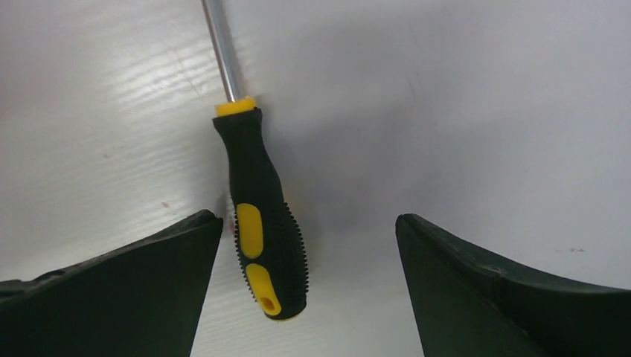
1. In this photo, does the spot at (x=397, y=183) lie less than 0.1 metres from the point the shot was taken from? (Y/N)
N
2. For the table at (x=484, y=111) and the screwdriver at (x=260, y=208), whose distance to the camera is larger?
table
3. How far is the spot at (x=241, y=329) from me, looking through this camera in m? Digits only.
0.179
